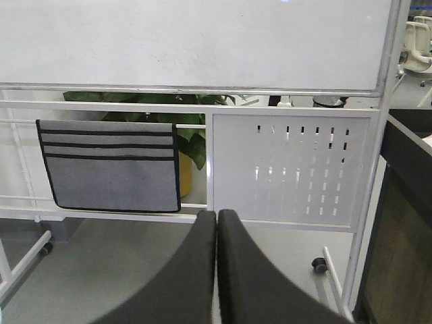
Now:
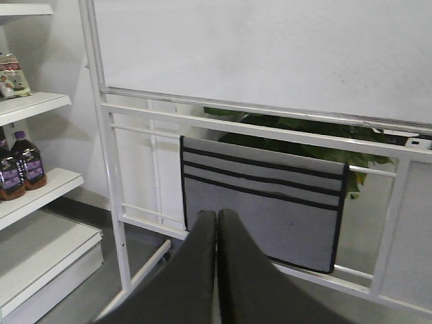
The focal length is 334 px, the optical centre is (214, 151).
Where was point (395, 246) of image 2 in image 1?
[218, 179]
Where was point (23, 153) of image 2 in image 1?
out of view
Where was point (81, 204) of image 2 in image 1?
out of view
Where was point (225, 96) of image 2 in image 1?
[70, 79]
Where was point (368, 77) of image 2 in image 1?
[174, 57]
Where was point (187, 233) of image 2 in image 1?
[59, 208]
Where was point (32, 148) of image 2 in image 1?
out of view
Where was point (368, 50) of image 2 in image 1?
[170, 37]
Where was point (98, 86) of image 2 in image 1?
out of view
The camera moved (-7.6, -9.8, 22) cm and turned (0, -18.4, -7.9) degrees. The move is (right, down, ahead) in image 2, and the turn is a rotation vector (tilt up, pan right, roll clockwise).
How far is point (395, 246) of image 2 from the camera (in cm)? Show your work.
In image 1: (218, 179)
Lens distortion: small
Without the rotation = (218, 179) rotated by (0, 18.4, 7.9) degrees = (325, 189)
Disparity in x = 325 - 395 = -70 px
Pixels from centre = 325 - 214 = 111 px
Depth = (focal length * move right - pixels from centre * move ahead) / disparity = (334 * (-7.6) - 111 * 22) / (-70) = (-2538.4 - 2442) / (-70) = -4980.4 / (-70) = 71.1 cm
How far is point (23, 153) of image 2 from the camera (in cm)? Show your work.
In image 1: out of view, so can't triangulate
Depth by eye ≈ 111.2 cm
